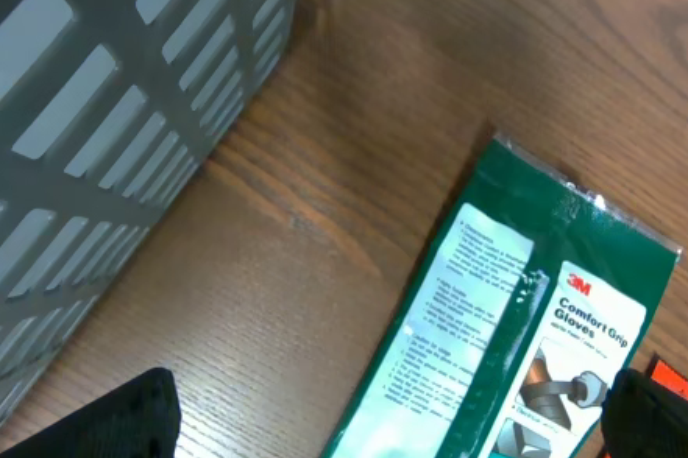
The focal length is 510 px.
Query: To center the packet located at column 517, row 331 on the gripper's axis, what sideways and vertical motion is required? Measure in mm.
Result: right by 71; down by 110
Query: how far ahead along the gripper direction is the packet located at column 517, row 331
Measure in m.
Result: 0.156
